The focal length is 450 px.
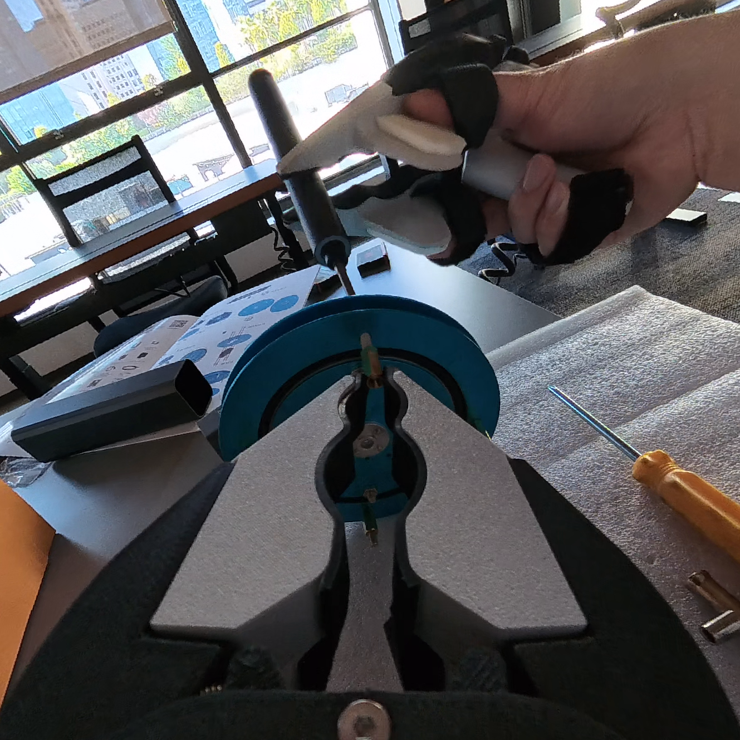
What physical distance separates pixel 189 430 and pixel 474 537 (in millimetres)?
361

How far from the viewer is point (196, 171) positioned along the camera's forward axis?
10.592 ft

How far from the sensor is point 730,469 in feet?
0.594

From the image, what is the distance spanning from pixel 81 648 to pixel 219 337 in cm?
49.5

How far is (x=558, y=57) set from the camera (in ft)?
4.285

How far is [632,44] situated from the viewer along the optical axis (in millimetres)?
198

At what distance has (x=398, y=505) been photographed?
21.2cm

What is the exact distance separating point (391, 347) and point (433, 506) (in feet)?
0.305

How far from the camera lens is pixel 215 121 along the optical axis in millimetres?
3145

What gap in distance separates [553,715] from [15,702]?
6.6 cm

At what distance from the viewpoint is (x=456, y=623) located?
63mm

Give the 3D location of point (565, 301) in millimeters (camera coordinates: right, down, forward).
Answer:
(726, -240, 1692)

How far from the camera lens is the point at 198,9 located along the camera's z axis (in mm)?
2892

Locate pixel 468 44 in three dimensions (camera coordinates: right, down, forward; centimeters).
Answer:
(4.6, -14.8, 22.5)

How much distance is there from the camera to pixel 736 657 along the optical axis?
0.421 ft

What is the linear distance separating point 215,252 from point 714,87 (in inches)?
51.42

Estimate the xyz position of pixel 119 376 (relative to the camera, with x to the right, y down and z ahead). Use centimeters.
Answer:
(-30.2, 1.2, 54.9)
